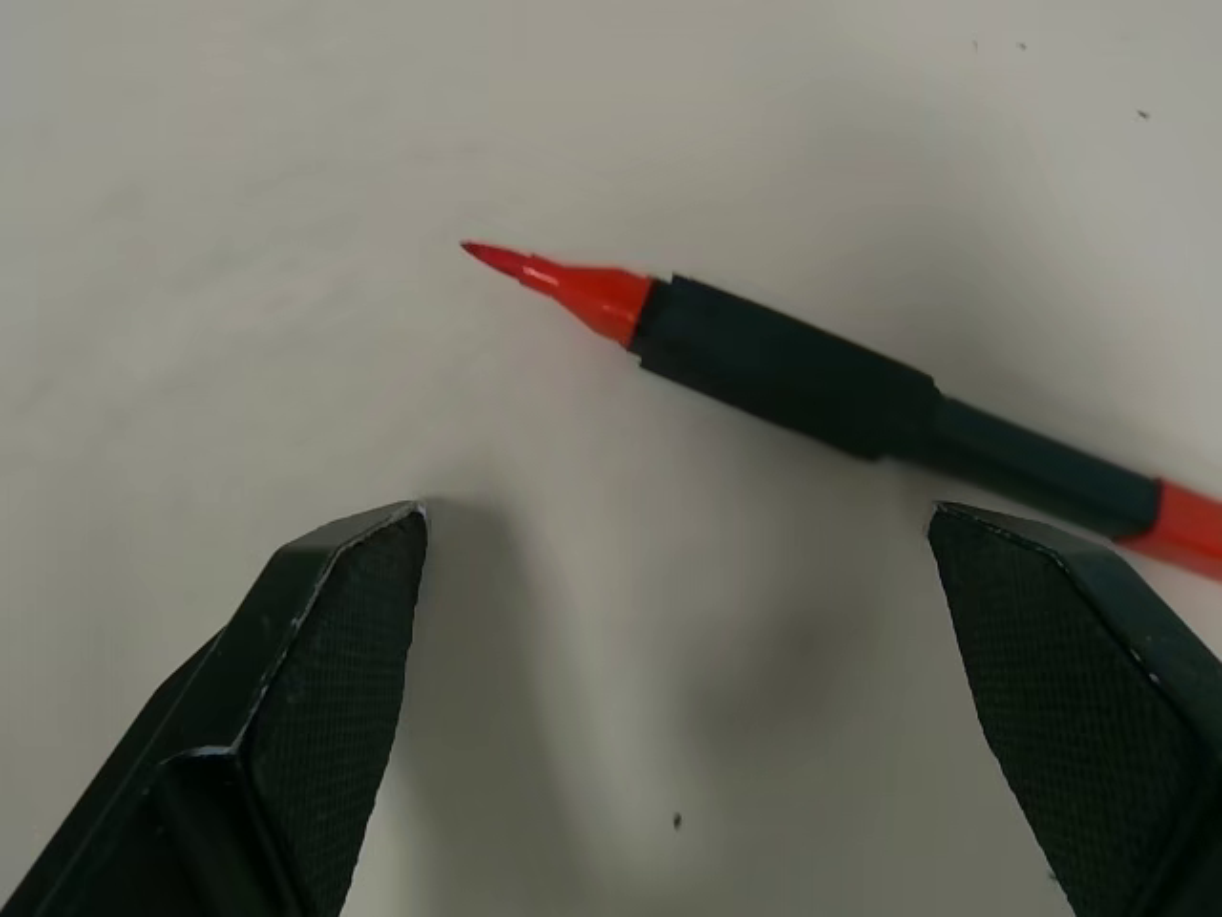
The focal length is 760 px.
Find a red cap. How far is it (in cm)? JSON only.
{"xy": [604, 297], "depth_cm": 11.1}
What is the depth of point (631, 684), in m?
0.10
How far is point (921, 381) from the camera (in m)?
0.11
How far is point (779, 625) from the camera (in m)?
0.10
